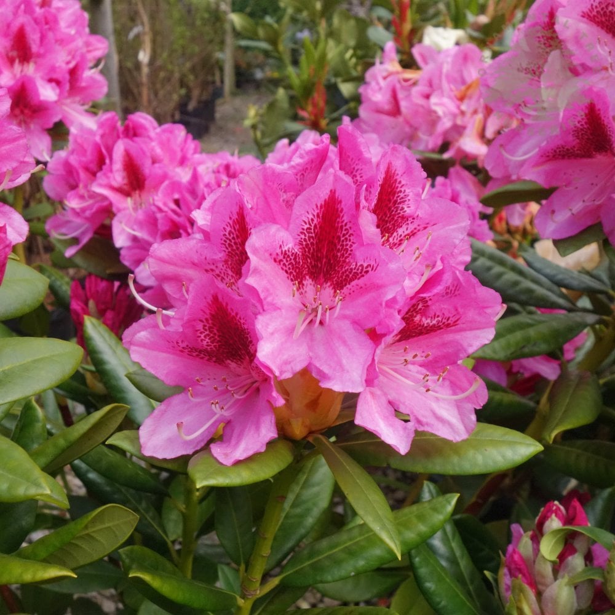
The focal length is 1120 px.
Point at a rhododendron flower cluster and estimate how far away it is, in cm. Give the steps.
Location: (317, 305)
Endpoints: (151, 369), (468, 243)
Size in pixels = √((468 - 151)² + (369 - 243)²) = 341 px
True size ≈ 14.4 cm
Distance from the camera = focal length · true size / size in pixels = 1120 · 14.4 / 341 = 47.3 cm
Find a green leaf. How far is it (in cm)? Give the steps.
Location: (448, 452)
Endpoints: (341, 447), (540, 449)
Size in pixels = √((540 - 341)² + (449 - 447)²) = 199 px
True size ≈ 8.7 cm
Distance from the camera = focal length · true size / size in pixels = 1120 · 8.7 / 199 = 49.0 cm
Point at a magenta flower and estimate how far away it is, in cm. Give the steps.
Location: (206, 377)
Endpoints: (192, 287), (223, 462)
Size in pixels = √((223 - 192)² + (462 - 287)²) = 178 px
True size ≈ 7.6 cm
Distance from the camera = focal length · true size / size in pixels = 1120 · 7.6 / 178 = 47.8 cm
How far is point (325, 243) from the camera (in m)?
0.46
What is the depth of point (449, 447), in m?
0.49
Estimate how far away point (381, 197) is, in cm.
47.5
